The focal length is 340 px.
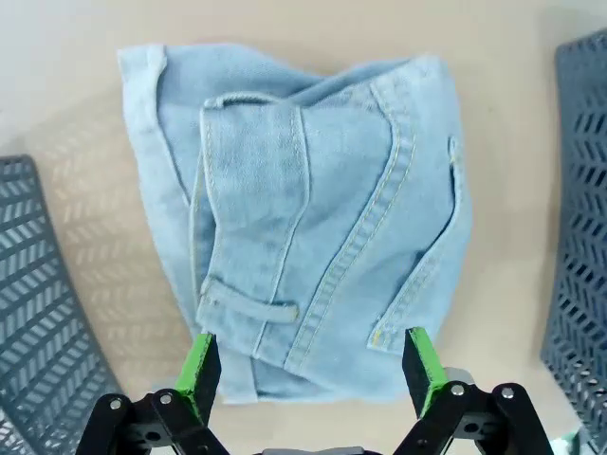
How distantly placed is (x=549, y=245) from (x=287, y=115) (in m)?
0.225

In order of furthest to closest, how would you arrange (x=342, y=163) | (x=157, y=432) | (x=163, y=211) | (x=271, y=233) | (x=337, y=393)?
(x=337, y=393)
(x=163, y=211)
(x=271, y=233)
(x=342, y=163)
(x=157, y=432)

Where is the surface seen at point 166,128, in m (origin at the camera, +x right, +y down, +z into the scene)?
(-0.078, -0.058, 0.181)

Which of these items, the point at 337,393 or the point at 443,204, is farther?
the point at 337,393

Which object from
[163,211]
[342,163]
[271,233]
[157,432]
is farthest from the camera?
[163,211]

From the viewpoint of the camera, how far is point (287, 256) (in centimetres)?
18.4

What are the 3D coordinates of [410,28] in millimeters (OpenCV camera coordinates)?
(69, -128, 185)

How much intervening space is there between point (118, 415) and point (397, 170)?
14.0 centimetres

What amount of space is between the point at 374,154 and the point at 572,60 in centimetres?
17.7

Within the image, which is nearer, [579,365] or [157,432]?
[157,432]

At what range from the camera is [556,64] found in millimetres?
181

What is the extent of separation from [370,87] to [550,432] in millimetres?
439

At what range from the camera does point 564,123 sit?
0.190 m

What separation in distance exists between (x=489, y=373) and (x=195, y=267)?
26.0 centimetres

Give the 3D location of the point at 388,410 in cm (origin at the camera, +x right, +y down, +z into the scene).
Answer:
(7.6, 15.9, 26.6)

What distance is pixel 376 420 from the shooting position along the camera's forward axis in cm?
27.0

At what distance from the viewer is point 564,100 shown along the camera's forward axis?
183 millimetres

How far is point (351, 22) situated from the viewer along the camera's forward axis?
18.6 cm

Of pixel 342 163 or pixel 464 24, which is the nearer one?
pixel 342 163

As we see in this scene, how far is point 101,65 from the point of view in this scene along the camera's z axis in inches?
7.72

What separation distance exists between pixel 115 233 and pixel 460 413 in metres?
0.241

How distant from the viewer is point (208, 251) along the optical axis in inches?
7.79

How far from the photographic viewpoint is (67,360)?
0.211 metres
